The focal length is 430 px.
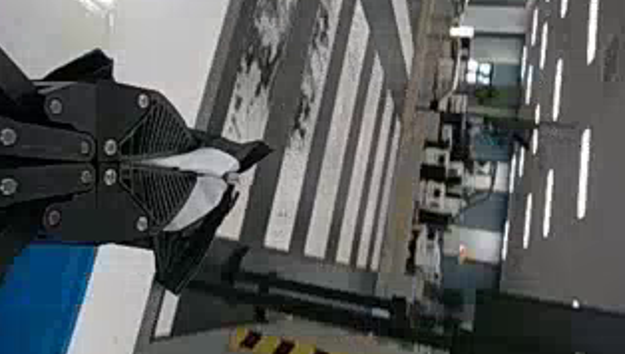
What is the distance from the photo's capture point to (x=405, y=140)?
22.608 feet

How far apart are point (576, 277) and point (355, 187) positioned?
11.834ft

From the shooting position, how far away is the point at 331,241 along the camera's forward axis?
393.2cm

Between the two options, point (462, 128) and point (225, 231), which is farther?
point (462, 128)

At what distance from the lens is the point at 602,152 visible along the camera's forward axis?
5.32 m

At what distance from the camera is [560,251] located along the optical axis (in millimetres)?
6782

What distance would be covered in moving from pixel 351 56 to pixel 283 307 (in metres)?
2.69

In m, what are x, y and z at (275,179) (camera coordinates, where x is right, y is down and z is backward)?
(-0.217, 0.015, -2.605)

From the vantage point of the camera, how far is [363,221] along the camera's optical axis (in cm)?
501.6

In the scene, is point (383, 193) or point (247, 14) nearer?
point (247, 14)

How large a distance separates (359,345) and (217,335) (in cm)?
88.7

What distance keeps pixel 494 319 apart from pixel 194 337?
4.303 feet

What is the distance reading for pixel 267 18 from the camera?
2218mm

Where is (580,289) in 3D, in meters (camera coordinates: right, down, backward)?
(3.463, 1.455, -5.467)

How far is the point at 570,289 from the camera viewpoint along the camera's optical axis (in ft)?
19.50

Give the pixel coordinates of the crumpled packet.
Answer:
(202, 201)

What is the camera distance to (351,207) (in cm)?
444.5

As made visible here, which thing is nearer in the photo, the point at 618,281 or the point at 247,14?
the point at 247,14
